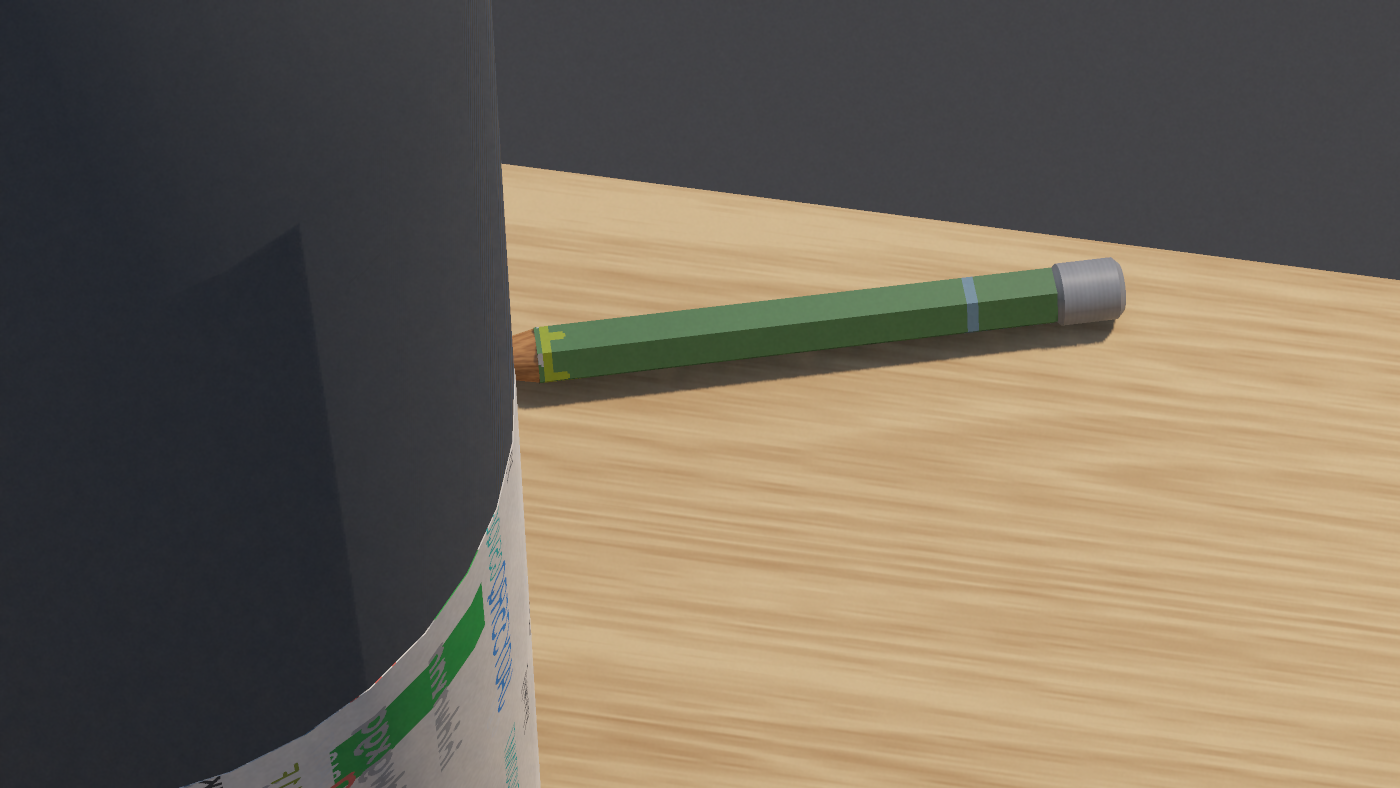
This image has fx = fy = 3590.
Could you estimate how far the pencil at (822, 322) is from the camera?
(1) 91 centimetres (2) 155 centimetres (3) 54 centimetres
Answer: 3
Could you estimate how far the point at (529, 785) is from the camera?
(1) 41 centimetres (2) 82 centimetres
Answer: 1
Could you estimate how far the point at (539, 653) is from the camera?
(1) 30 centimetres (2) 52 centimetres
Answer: 2
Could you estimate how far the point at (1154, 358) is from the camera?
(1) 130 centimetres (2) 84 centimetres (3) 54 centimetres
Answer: 3
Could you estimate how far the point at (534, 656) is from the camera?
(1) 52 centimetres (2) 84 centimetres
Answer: 1
